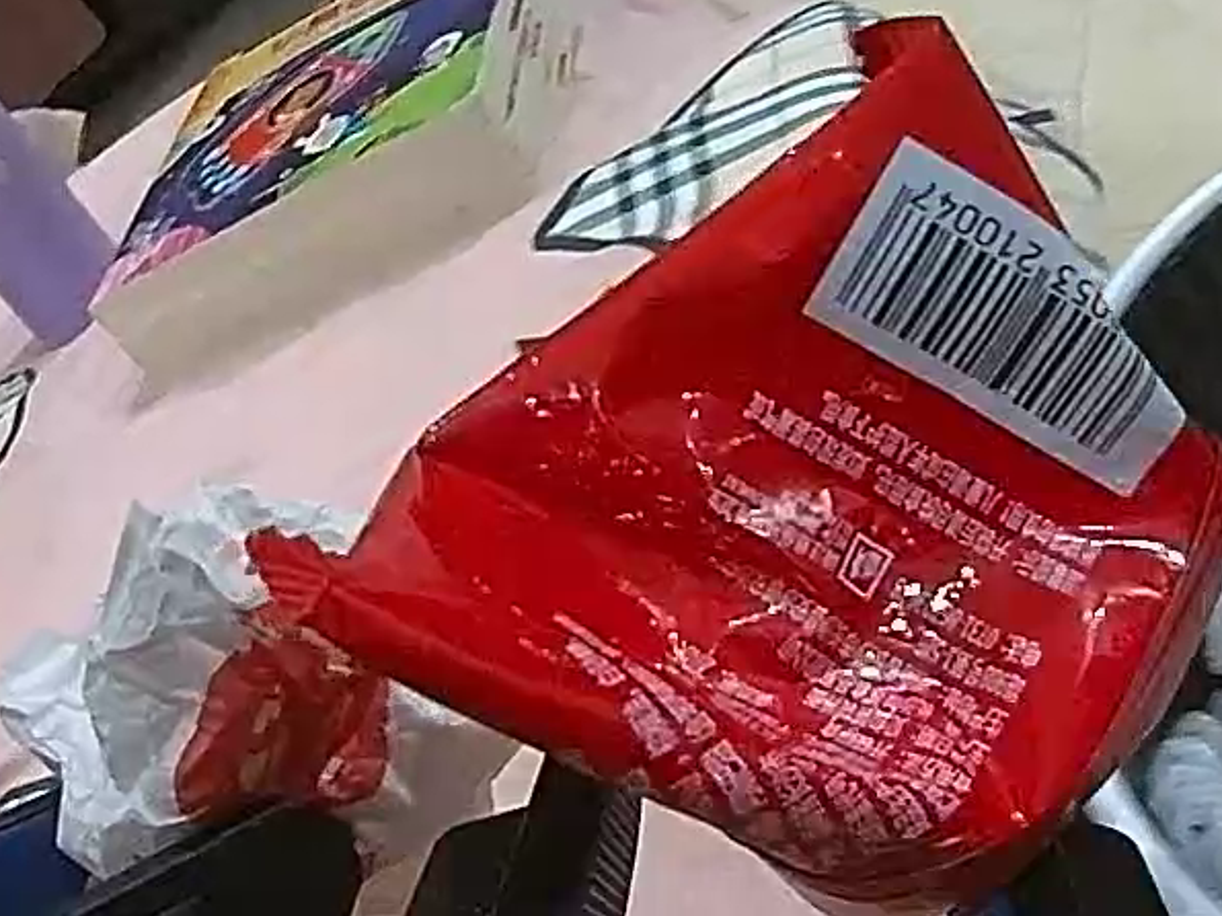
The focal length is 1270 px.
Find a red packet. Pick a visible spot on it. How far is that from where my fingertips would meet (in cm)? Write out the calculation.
Where the fingertips would meet: at (782, 741), depth ≈ 12.9 cm
Red packet: at (843, 543), depth ≈ 9.2 cm
Forward = object depth − fingertip depth = 9.2 − 12.9 = -3.7 cm
Right of the fingertips ≈ 0.4 cm
Down from the fingertips ≈ -2.5 cm
Distance = √(forward² + right² + down²) = √((-3.7)² + 0.4² + (-2.5)²) = 4.5 cm
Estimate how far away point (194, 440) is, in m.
0.402
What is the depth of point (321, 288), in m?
0.415
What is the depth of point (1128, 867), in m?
0.089
